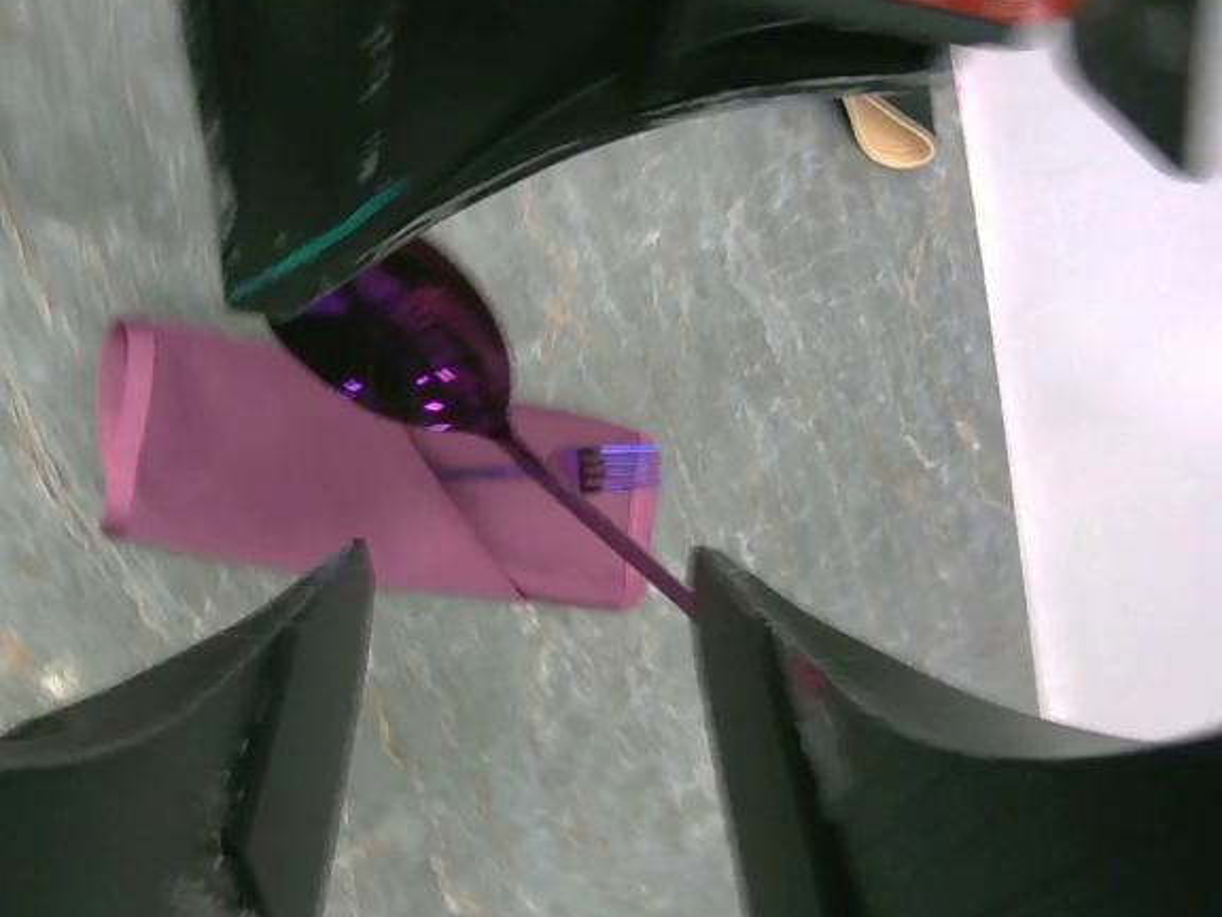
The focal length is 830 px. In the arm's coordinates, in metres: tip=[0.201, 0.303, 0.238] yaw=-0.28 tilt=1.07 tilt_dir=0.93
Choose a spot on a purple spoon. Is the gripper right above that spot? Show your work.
Purple spoon: at (404, 342)
Where the gripper would land: (252, 552)
Error right in the picture ≈ -0.019 m, after correcting for the viewing angle (in raw pixels, the point is right of the landing spot)
Error up in the picture ≈ 0.041 m
Picture right, in the arm's axes = (cos(yaw), sin(yaw)) = (cos(-0.28), sin(-0.28)) = (0.961, -0.276)
Picture up, in the arm's axes = (-sin(yaw), cos(yaw)) = (0.276, 0.961)
Move = error right × picture right + error up × picture up = -0.019 × (0.961, -0.276) + 0.041 × (0.276, 0.961) = (-0.007, 0.045) m
Goal = tip + move = (0.201, 0.303) + (-0.007, 0.045) = (0.194, 0.348) m
Length of the move = √((-0.007)² + 0.045²) = 0.046 m
Lined up (within 0.02 m)? 0.046 ≥ 0.02, so no
